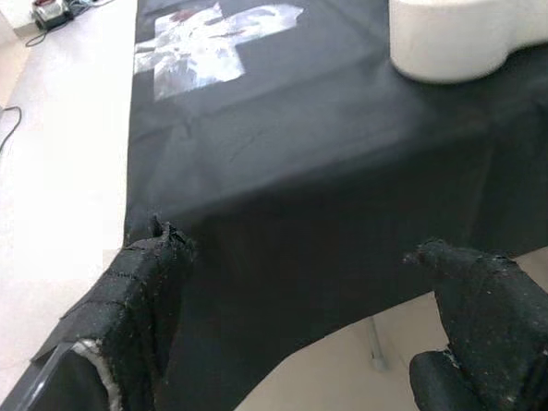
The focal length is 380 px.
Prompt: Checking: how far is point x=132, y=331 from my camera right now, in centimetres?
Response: I'd estimate 6.7 centimetres.

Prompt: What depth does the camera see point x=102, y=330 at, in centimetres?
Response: Depth: 6.0 centimetres.

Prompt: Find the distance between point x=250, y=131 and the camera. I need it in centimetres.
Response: It's about 27.2 centimetres away.

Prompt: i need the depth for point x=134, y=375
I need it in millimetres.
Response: 69 millimetres from the camera.

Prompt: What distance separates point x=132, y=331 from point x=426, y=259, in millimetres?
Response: approx 74 millimetres

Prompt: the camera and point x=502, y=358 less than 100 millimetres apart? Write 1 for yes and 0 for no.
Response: 1

